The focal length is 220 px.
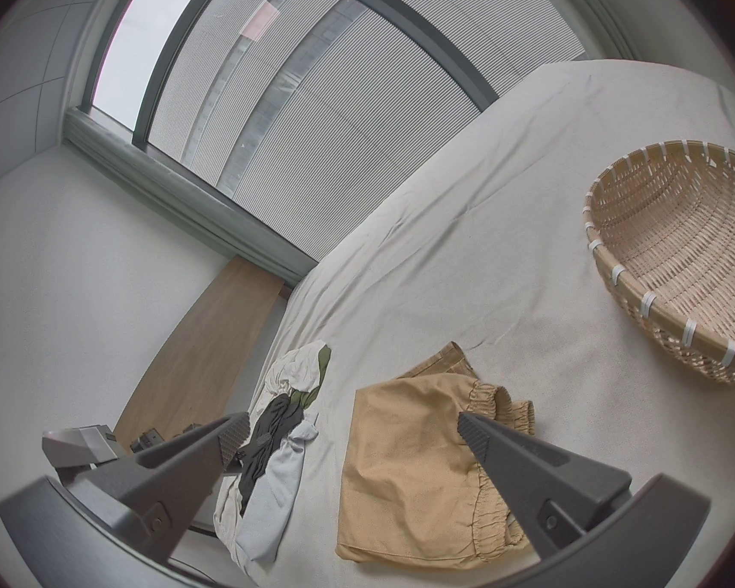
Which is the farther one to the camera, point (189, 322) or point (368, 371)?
point (189, 322)

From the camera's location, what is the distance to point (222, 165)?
3.619ft

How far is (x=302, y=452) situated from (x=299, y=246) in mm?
1256

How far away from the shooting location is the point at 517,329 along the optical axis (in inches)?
9.50

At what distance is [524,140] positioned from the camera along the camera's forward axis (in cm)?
42.4

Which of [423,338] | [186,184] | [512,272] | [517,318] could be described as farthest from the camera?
[186,184]

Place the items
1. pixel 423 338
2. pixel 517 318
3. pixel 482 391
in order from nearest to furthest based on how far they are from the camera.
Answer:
pixel 482 391, pixel 517 318, pixel 423 338

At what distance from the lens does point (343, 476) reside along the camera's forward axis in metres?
0.25

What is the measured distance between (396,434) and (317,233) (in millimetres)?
1302

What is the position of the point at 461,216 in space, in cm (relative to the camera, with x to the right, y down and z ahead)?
(21.0, -17.3, 46.8)

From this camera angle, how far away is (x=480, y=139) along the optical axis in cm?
62.1

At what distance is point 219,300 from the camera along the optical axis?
108.9 cm

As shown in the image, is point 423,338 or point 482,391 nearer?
point 482,391

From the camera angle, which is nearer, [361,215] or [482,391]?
[482,391]

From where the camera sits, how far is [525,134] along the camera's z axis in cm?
43.4

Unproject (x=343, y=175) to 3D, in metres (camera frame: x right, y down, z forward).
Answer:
(-0.128, -0.654, 1.146)

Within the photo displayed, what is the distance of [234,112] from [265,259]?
0.92 m

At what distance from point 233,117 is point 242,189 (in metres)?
0.44

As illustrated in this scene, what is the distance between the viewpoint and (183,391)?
72.5 centimetres

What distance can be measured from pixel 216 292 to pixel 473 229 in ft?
4.20

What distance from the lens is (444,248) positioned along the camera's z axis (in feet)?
1.49

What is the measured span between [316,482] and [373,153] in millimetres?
1324

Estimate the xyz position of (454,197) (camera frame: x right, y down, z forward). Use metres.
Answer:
(0.227, -0.251, 0.536)
